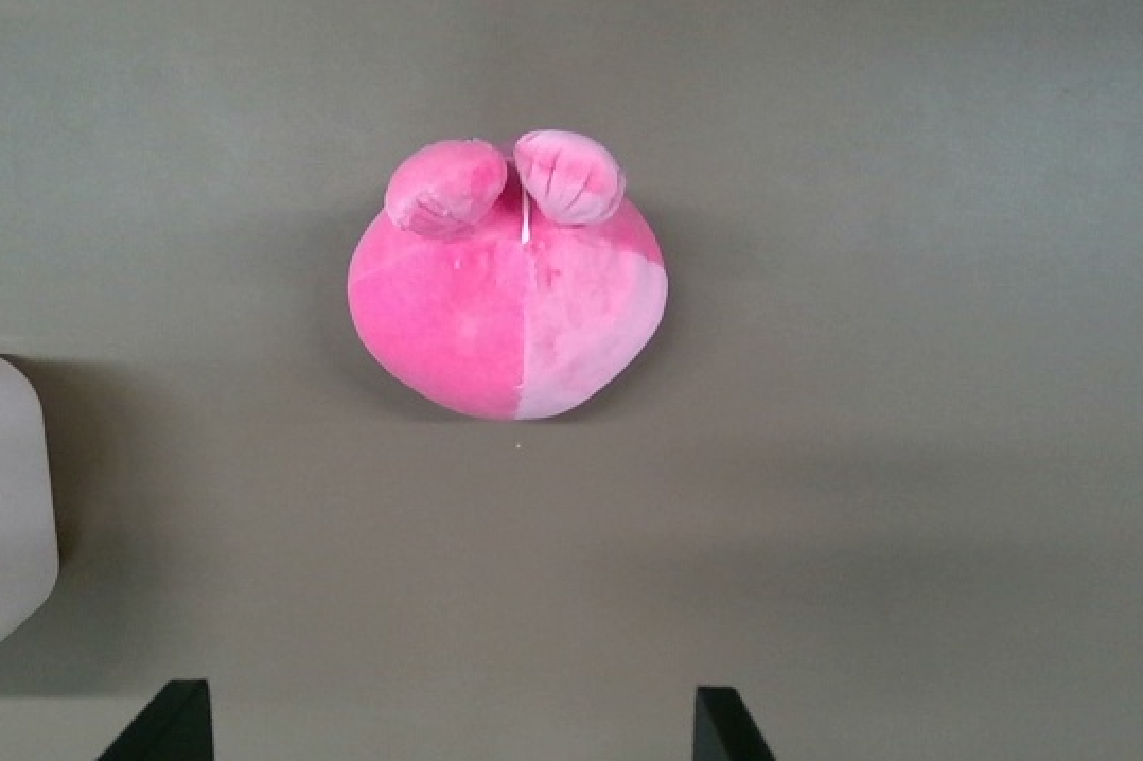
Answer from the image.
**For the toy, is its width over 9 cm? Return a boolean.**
True

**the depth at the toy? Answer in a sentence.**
The distance between the lens and the toy is 41.8 cm.

